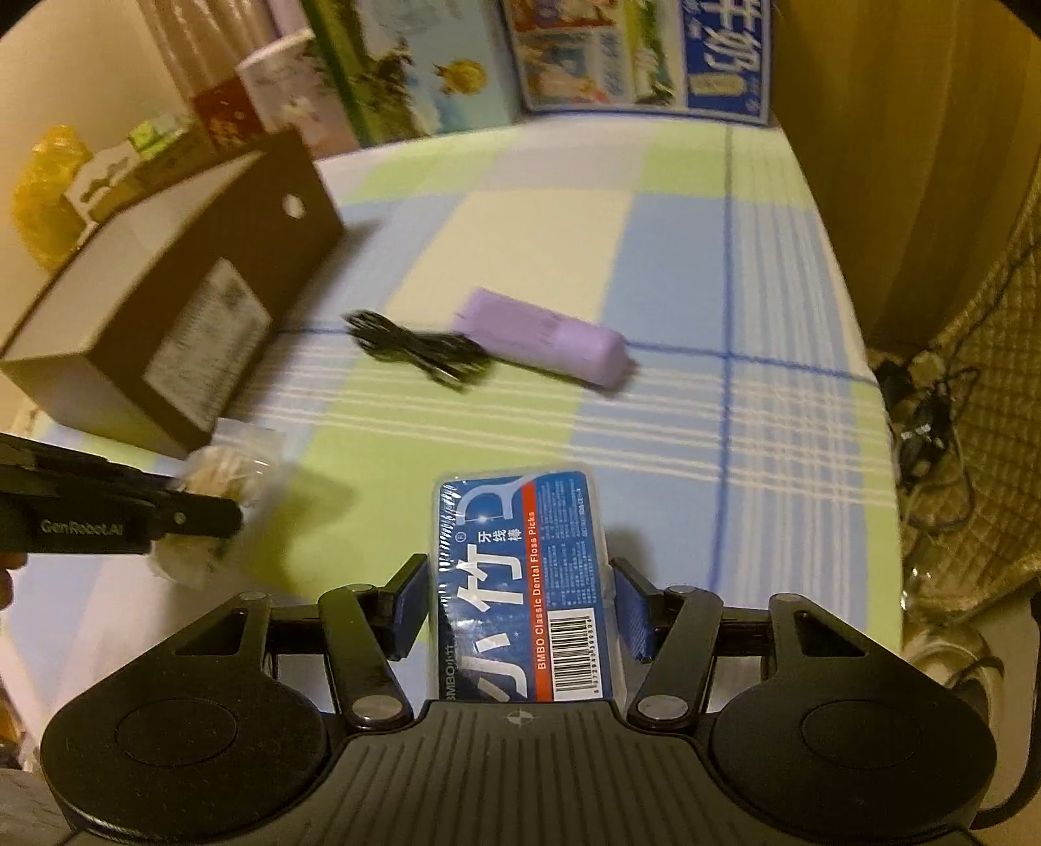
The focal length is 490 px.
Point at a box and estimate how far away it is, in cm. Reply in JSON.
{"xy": [417, 69], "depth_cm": 40.4}
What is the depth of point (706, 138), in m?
0.382
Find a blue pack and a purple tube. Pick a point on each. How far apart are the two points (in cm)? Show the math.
Blue pack: at (522, 618), depth ≈ 11.6 cm
Purple tube: at (522, 333), depth ≈ 25.0 cm
Offset across the image ≈ 10.3 cm
Depth offset = 25.0 − 11.6 = 13.4 cm
Straight-line distance = √(offset across the image² + depth offset²) = √(10.3² + 13.4²) = 16.9 cm
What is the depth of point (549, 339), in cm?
24.0
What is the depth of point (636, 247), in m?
0.302
